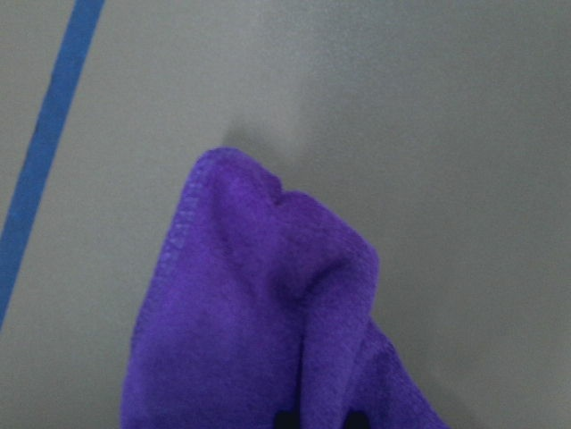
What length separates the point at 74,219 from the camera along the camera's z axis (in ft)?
0.482

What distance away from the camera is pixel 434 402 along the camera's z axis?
0.150m

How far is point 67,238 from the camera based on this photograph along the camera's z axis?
14.7cm

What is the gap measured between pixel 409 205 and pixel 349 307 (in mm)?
44

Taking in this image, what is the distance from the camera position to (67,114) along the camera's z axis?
147 millimetres

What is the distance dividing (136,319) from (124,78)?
3.31 inches

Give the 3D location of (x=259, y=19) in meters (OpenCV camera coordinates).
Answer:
(-0.010, -0.069, 0.147)

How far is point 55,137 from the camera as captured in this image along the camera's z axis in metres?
0.147

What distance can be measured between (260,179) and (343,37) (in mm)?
59

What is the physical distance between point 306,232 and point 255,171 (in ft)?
0.089

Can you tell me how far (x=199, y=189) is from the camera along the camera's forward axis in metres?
0.137

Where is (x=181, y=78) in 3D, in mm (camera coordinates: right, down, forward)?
(-37, -48, 147)

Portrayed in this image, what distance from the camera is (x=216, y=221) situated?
0.449 feet

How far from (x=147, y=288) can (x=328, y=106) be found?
0.092m

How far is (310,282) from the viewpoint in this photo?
0.454 ft

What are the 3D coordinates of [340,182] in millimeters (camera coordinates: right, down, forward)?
(19, -11, 148)

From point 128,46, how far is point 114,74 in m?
0.011

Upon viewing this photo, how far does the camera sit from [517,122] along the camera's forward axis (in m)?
0.149
